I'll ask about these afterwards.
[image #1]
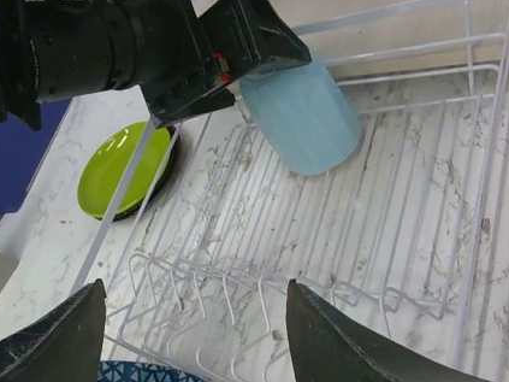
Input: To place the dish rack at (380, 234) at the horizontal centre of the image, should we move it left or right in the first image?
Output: left
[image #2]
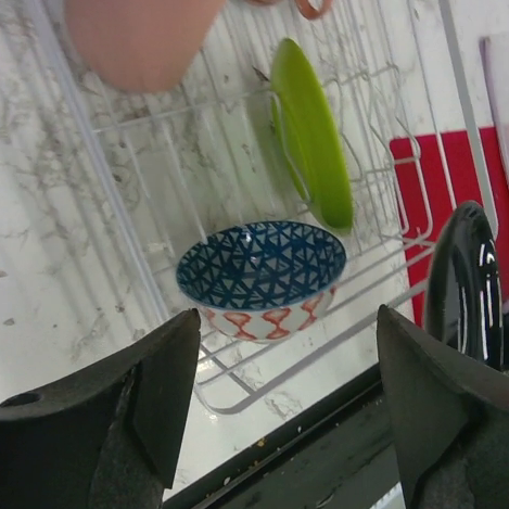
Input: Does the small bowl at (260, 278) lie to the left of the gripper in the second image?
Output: yes
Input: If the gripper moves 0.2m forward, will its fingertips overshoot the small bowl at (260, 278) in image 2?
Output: yes
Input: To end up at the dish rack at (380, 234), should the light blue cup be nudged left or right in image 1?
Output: right
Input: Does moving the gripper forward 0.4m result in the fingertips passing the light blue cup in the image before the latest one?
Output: yes
